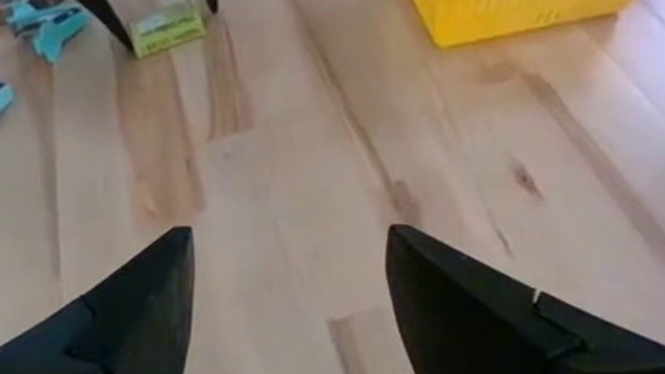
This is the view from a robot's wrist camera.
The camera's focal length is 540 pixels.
Q: What's the distance to the spot at pixel x=133, y=300 from the camera position, in metres?
A: Approximately 0.07 metres
Q: Is the spot at pixel x=522, y=298 more distant from the camera than 0.2 metres? Answer yes or no.
A: No
Q: Estimate the distance between the camera and the spot at pixel x=175, y=62. Measure in metres.
A: Approximately 0.36 metres
Q: Of the two, the spot at pixel x=368, y=35 and the spot at pixel x=206, y=266, which one is farther back?
A: The spot at pixel x=368, y=35
